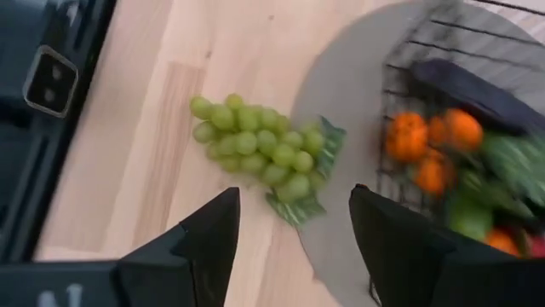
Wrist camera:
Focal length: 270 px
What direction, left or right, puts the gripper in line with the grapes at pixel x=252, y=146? Easy: left.
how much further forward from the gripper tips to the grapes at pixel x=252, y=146 109 mm from the fingertips.
